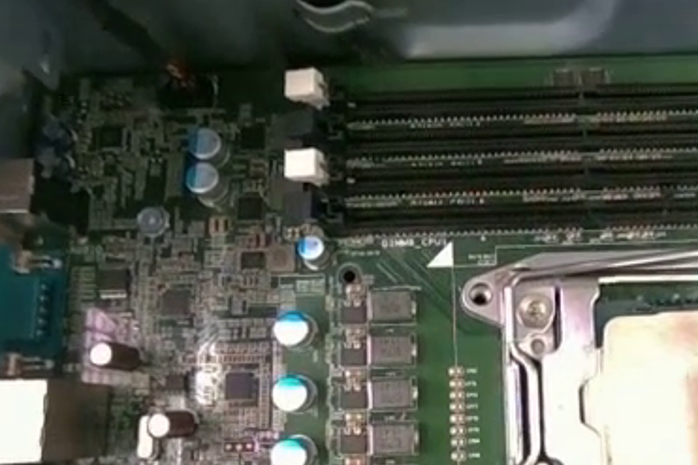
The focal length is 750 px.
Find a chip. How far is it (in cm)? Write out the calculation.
Position in the image: (392, 307)
Endpoints: (367, 306), (414, 306)
Size in pixels = 414 - 367 = 47 px
Actual size ≈ 1.1 cm
Depth = focal length × actual size / size in pixels = 750 × 1.1 / 47 = 17.6 cm
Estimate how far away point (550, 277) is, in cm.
18.0
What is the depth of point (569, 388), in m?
0.172
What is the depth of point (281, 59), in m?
0.194
